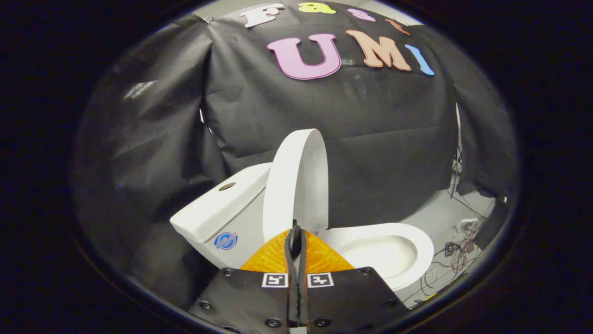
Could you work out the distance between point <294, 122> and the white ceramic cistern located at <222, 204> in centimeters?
48.1
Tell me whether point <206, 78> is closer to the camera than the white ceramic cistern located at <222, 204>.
no
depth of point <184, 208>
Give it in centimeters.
23.8
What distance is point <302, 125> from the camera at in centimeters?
59.5
